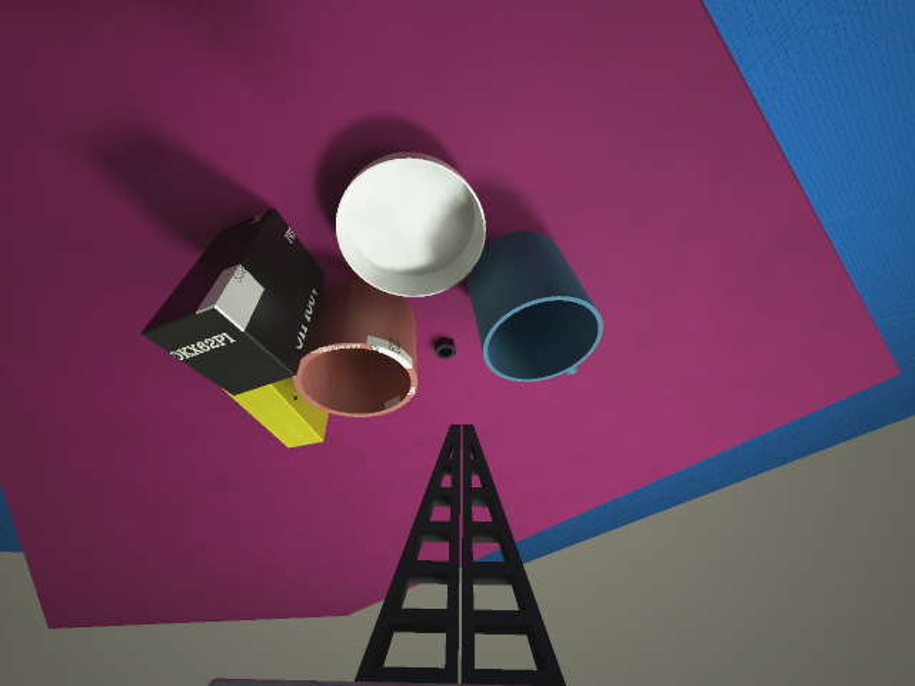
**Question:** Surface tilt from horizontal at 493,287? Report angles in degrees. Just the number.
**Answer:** 90

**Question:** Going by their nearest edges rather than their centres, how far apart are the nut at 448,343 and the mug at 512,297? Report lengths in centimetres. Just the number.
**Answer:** 5

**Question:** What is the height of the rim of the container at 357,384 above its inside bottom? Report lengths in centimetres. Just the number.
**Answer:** 6

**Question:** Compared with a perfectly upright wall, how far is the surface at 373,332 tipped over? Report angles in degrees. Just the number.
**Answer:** 0

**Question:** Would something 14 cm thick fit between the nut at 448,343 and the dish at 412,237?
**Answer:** no

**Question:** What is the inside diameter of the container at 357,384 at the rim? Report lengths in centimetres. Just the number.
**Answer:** 8

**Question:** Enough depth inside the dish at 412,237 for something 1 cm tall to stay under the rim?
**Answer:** yes

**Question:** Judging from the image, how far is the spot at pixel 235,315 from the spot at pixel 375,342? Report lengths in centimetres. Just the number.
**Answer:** 8

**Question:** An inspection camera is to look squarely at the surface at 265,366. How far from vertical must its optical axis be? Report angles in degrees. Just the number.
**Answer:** 0

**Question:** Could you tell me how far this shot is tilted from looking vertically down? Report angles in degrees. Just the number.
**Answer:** 46

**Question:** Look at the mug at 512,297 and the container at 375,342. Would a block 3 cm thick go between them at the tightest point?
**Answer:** yes

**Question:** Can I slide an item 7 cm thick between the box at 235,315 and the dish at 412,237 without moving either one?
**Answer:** no

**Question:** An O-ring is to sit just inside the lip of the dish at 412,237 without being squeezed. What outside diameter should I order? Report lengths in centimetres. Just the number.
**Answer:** 9

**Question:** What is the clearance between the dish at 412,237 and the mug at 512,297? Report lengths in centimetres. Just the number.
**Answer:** 1

